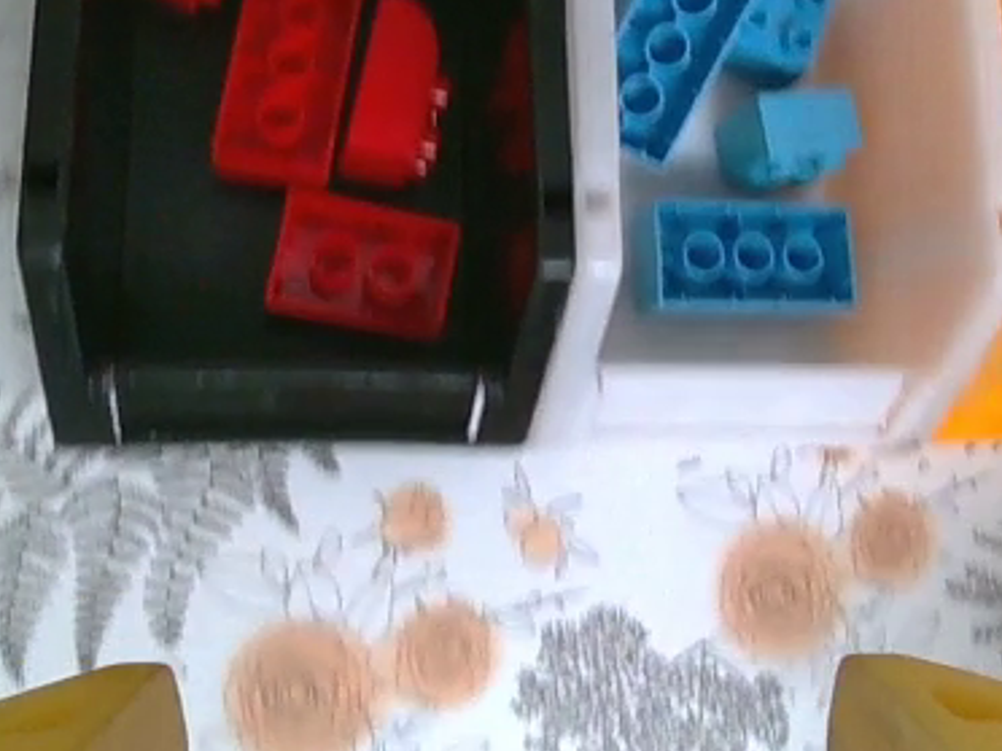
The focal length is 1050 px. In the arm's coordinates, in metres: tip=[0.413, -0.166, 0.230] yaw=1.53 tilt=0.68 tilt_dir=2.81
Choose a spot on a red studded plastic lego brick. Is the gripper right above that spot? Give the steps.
Red studded plastic lego brick: pixel (284, 90)
Going straight down, the gripper lands at: (335, 590)
Offset right in the image ≈ -0.019 m
Offset up in the image ≈ 0.136 m
Image right, in the arm's axes = (cos(yaw), sin(yaw)) = (cos(1.53), sin(1.53)) = (0.041, 0.999)
Image up, in the arm's axes = (-sin(yaw), cos(yaw)) = (-0.999, 0.041)
Move = offset right × image right + offset up × image up = -0.019 × (0.041, 0.999) + 0.136 × (-0.999, 0.041) = (-0.137, -0.013) m
New position = tip + move = (0.413, -0.166) + (-0.137, -0.013) = (0.276, -0.179) m
Distance to move = √((-0.137)² + (-0.013)²) = 0.138 m
Lined up (within 0.02 m)? 0.138 ≥ 0.02, so no
